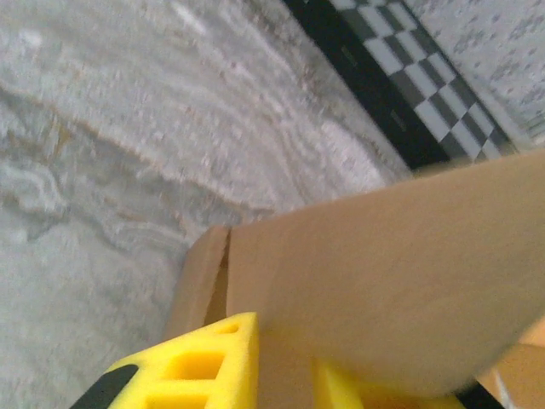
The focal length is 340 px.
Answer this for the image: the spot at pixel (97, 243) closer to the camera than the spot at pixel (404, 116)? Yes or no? Yes.
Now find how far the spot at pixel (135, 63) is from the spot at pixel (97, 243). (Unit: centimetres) 12.2 centimeters.
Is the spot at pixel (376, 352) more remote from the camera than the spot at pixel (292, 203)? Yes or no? No.
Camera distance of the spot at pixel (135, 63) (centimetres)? 21.3 centimeters.
